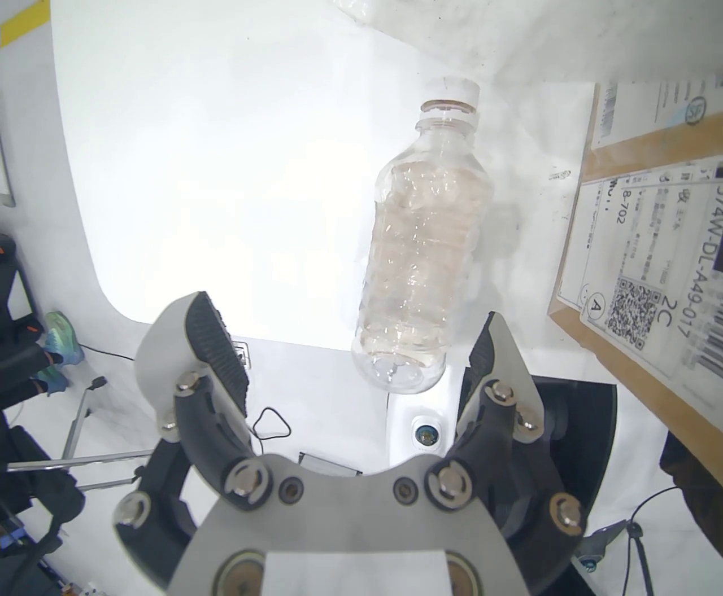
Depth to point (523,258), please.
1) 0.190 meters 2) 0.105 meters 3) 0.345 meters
1
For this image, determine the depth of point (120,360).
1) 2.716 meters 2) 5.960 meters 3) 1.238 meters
3
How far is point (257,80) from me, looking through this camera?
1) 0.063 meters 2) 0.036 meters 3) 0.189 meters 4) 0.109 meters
3
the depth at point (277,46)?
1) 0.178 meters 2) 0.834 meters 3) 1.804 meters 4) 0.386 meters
1
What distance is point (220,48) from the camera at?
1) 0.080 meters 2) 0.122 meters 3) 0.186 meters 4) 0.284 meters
3
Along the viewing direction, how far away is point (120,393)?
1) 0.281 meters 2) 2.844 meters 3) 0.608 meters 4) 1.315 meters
4
